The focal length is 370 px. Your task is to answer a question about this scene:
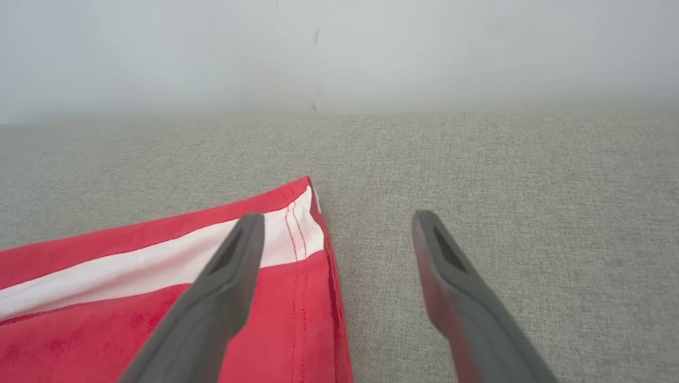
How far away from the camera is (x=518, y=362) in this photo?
0.061m

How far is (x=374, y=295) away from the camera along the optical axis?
7.38 inches

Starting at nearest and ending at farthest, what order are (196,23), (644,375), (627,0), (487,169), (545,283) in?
(644,375) < (545,283) < (487,169) < (627,0) < (196,23)

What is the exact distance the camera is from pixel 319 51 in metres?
0.411

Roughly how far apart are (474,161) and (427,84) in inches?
7.54

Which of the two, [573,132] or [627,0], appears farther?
[627,0]

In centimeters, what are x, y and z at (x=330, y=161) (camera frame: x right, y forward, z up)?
(-0.6, 27.8, 2.2)

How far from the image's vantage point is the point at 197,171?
1.010ft

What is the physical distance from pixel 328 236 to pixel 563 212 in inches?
5.21

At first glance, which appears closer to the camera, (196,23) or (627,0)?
(627,0)

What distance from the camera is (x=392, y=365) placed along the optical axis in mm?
161

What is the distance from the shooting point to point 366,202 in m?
0.235

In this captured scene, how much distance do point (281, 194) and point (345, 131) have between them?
82 mm

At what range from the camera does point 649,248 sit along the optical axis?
0.556 feet

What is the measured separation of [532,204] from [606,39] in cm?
23.3

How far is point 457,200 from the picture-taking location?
0.716ft

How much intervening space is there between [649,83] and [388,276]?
347mm

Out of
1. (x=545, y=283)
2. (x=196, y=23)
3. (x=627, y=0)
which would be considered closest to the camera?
(x=545, y=283)

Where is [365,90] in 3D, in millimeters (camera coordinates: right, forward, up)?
(30, 430, 116)

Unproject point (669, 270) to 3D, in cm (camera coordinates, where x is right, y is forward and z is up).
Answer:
(15.4, 16.0, -3.7)

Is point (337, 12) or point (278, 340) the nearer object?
point (278, 340)

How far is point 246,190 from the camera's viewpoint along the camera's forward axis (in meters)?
0.274
